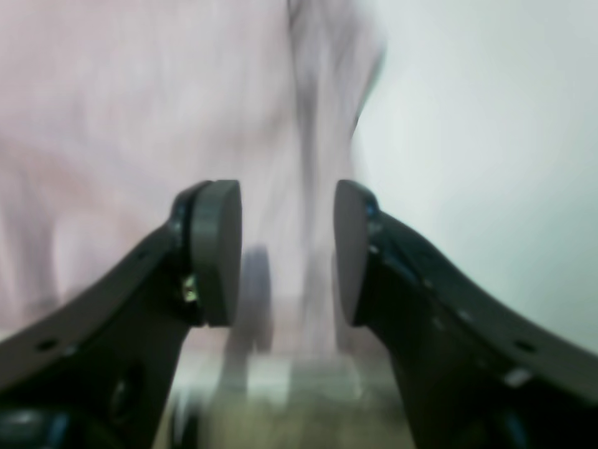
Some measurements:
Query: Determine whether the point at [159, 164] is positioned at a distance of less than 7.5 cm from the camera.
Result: no
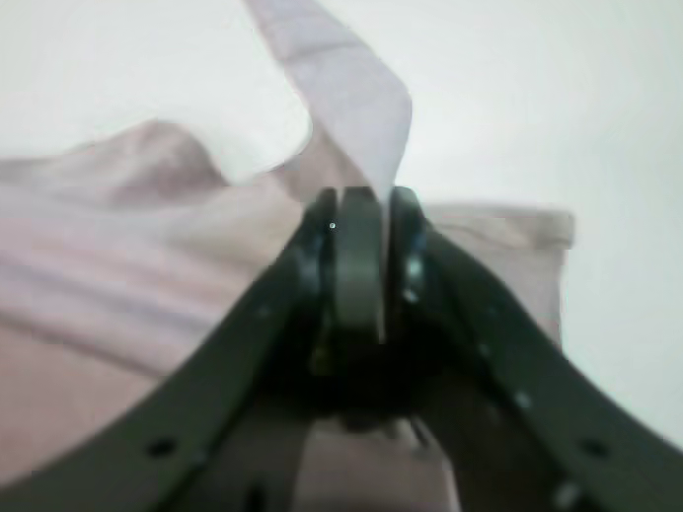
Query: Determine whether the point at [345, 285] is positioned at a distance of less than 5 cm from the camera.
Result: no
